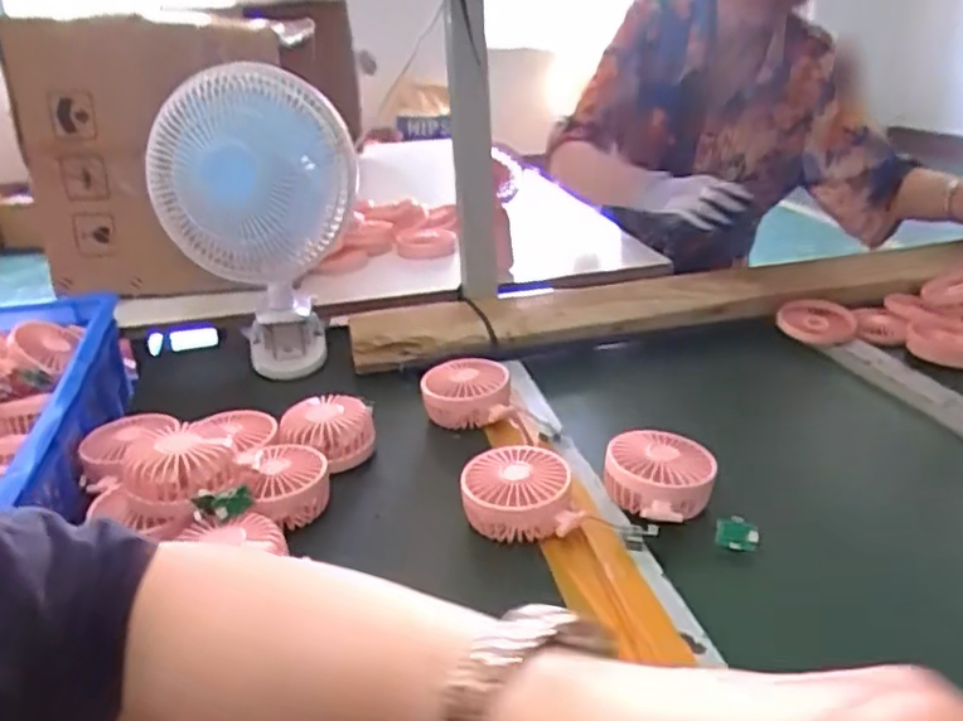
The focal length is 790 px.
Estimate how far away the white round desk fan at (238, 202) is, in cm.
88.4
